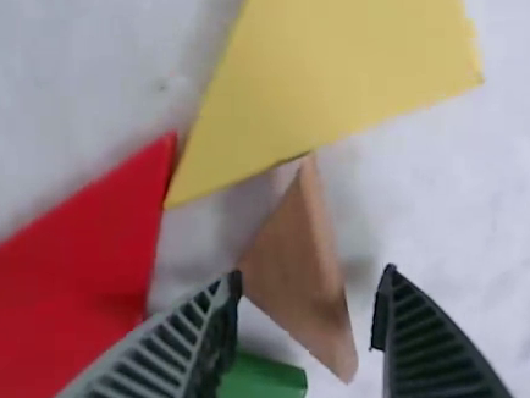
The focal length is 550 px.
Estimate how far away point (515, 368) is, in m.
0.130
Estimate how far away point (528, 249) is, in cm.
12.2
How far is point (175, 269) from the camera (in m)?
0.118
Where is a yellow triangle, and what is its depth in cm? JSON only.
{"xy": [355, 34], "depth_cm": 9.9}
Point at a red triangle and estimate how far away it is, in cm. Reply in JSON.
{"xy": [26, 303], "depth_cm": 10.8}
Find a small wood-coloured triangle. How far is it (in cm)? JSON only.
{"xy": [302, 256], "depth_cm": 11.0}
